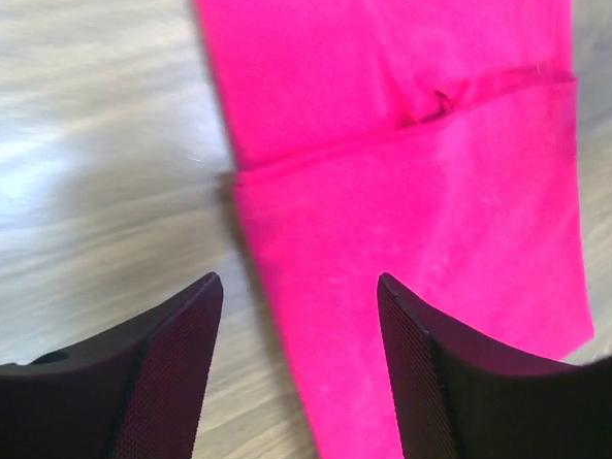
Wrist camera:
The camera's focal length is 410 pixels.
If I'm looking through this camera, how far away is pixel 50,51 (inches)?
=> 5.9 in
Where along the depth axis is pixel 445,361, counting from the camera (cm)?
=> 7.3 cm
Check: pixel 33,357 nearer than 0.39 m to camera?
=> yes
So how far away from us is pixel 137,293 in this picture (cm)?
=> 17.9 cm
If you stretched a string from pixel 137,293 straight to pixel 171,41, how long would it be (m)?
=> 0.108 m
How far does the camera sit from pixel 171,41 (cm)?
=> 16.6 cm
